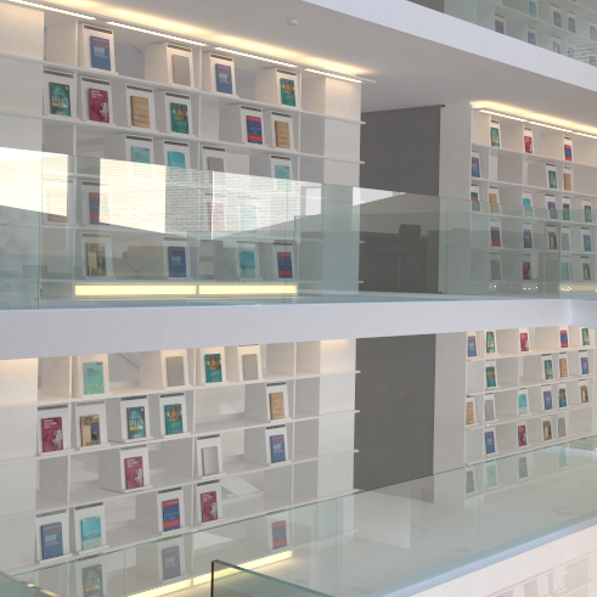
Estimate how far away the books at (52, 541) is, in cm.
665.7
